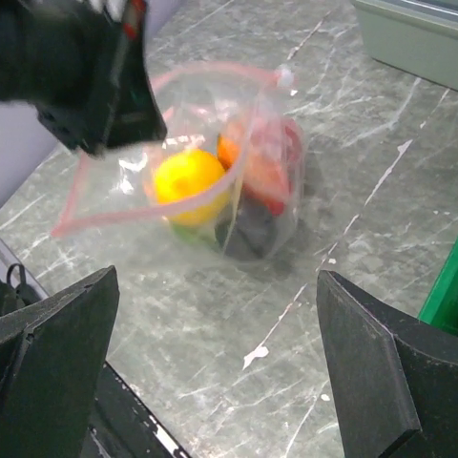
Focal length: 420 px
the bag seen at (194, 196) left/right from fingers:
left by 3 cm
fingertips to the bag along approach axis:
18 cm
